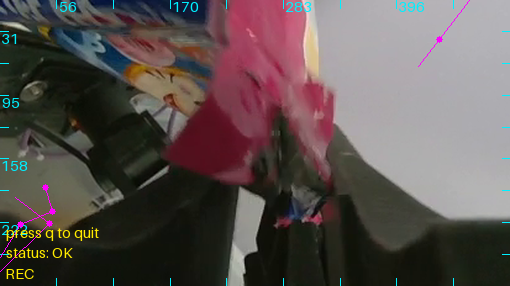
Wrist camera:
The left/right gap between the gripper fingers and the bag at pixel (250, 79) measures 0.3 centimetres left.
